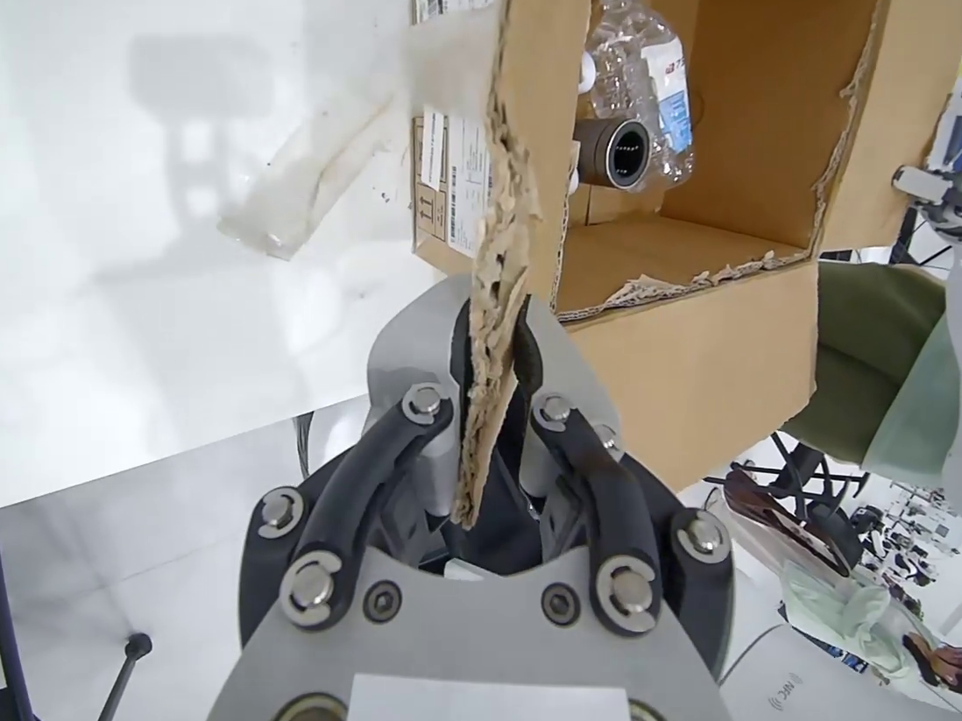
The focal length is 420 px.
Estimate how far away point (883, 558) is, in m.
3.902
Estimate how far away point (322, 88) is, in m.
0.259
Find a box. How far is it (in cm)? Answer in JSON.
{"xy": [824, 48], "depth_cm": 29.9}
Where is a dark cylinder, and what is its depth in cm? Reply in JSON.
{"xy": [613, 157], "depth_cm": 31.1}
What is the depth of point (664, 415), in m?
0.264
